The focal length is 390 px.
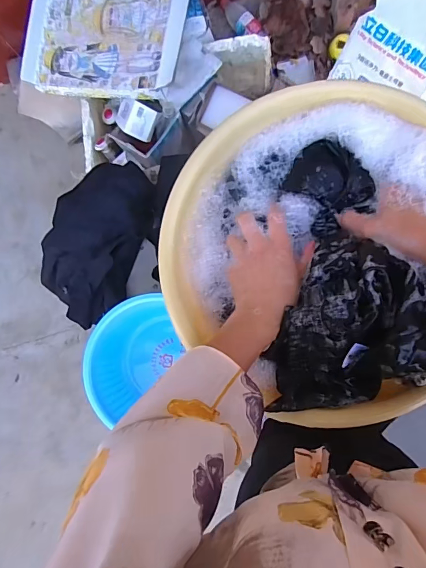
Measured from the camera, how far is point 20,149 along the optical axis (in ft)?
5.137

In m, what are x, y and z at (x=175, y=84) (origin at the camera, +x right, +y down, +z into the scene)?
(-0.101, -0.535, 1.107)

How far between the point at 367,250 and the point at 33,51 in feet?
3.952

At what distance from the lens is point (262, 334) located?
0.410 metres

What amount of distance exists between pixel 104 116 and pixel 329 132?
995 millimetres

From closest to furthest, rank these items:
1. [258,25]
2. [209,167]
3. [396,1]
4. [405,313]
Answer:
[405,313], [209,167], [396,1], [258,25]

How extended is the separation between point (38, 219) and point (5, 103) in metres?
0.462

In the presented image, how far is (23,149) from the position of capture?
1.565 meters

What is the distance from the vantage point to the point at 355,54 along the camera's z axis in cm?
74.2

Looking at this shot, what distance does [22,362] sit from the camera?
4.703 ft

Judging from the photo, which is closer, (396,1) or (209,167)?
(209,167)

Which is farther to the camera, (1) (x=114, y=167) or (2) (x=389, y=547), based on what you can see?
(1) (x=114, y=167)

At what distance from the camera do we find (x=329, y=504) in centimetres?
25.5

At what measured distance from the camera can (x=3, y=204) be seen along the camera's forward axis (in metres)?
1.569

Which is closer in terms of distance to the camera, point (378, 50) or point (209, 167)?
point (209, 167)

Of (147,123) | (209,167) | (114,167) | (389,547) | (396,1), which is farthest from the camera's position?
(147,123)

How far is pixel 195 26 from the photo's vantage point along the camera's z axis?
1.183m

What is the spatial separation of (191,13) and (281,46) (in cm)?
39.3

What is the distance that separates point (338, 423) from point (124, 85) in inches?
41.66

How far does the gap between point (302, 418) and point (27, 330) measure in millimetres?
1366

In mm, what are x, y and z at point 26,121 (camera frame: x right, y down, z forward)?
(-719, -620, 1572)

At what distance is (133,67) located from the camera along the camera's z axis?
3.698ft

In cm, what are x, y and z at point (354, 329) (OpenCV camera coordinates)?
(14.4, 4.7, 39.2)
